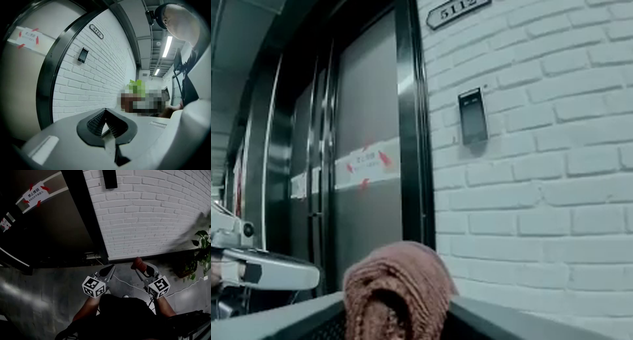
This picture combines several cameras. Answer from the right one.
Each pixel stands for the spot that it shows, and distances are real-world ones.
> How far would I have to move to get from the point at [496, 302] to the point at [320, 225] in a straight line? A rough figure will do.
116 cm.
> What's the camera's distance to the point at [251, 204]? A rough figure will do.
163 cm.
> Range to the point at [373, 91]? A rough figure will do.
113 cm.
